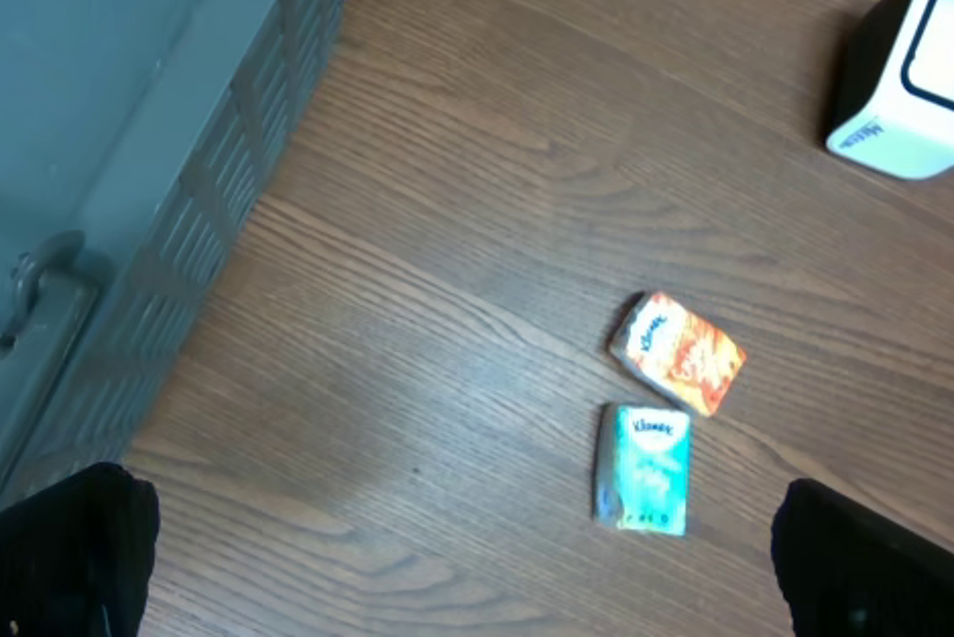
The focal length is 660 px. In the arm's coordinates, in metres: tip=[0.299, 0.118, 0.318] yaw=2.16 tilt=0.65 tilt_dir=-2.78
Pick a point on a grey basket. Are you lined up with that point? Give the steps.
Grey basket: pixel (72, 49)
Going straight down, the gripper lands at: (366, 417)
Error right in the image ≈ -0.184 m
Error up in the image ≈ 0.216 m
Image right, in the arm's axes = (cos(yaw), sin(yaw)) = (cos(2.16), sin(2.16)) = (-0.556, 0.831)
Image up, in the arm's axes = (-sin(yaw), cos(yaw)) = (-0.831, -0.556)
Move = error right × image right + error up × image up = -0.184 × (-0.556, 0.831) + 0.216 × (-0.831, -0.556) = (-0.077, -0.273) m
Target = tip + move = (0.299, 0.118) + (-0.077, -0.273) = (0.222, -0.155) m
Distance to move = √((-0.077)² + (-0.273)²) = 0.284 m
Lined up (within 0.02 m)? 0.284 ≥ 0.02, so no
